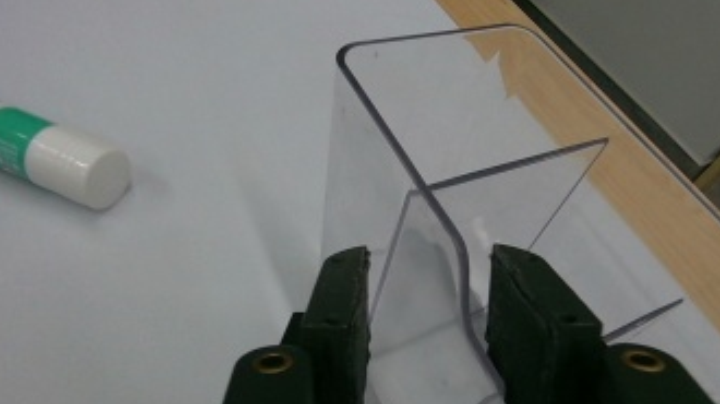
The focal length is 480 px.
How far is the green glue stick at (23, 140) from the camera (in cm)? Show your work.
Real size ≈ 2.3 cm
Endpoints: (11, 172), (34, 115)
Size in pixels = sqrt((34 - 11)^2 + (172 - 115)^2) = 61 px
Distance from the camera = focal length * real size / size in pixels = 480 * 2.3 / 61 = 18.1 cm
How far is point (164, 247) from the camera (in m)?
0.188
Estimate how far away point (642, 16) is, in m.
1.138
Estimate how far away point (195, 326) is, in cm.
17.2
